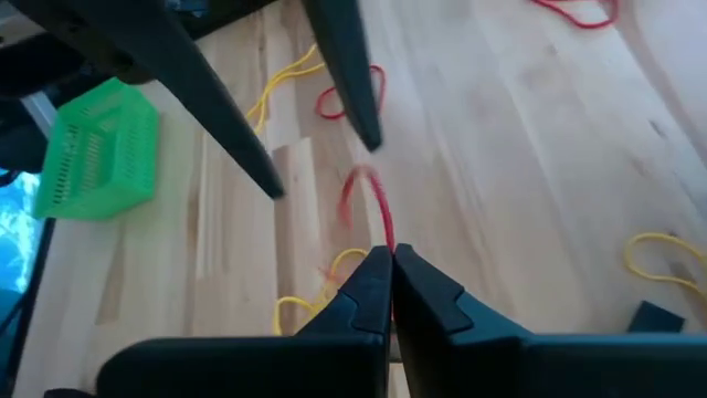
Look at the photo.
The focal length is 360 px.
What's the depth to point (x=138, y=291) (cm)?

35.3

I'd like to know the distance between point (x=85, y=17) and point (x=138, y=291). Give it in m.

0.336

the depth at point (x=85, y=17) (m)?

0.087

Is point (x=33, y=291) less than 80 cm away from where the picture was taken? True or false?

true

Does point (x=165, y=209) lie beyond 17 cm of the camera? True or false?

true

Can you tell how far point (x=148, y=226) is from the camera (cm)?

38.2

